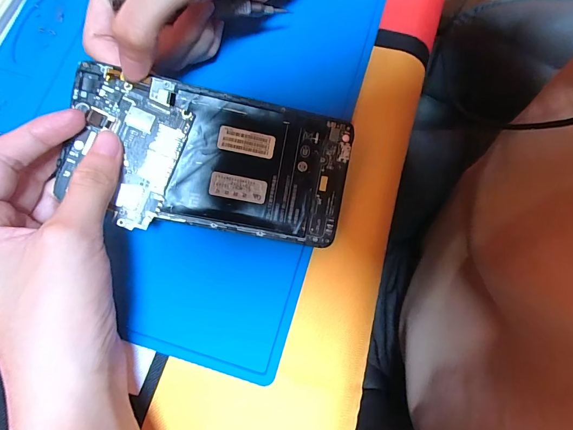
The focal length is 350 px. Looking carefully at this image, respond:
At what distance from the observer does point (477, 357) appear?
1.044 ft

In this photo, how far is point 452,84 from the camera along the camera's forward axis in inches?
20.98

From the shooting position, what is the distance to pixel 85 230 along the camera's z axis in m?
0.143

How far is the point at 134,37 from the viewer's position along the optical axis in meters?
0.151

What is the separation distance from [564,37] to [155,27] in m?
0.537

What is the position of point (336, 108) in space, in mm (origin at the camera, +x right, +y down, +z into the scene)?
(34, -73, 238)

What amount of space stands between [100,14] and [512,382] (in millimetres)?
369

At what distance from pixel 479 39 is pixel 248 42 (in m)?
0.422

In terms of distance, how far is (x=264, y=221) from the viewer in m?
0.193

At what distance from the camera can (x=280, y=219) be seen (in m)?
0.195

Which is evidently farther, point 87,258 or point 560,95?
point 560,95

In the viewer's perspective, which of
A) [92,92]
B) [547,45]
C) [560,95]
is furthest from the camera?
[547,45]

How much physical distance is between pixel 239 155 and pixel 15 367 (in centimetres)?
13.1

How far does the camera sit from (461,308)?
0.343 meters

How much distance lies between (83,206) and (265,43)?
0.159 m

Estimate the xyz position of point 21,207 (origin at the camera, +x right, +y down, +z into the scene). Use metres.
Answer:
(-0.128, -0.004, 0.169)

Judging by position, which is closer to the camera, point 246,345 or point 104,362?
point 104,362

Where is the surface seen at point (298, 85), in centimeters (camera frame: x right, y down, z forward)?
(0.8, -8.8, 23.8)

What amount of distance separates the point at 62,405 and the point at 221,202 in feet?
0.358

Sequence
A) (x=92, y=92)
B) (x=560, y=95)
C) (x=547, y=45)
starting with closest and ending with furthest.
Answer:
(x=92, y=92)
(x=560, y=95)
(x=547, y=45)

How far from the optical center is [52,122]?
6.30 inches

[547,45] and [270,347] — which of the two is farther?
[547,45]

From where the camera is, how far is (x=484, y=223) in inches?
12.86
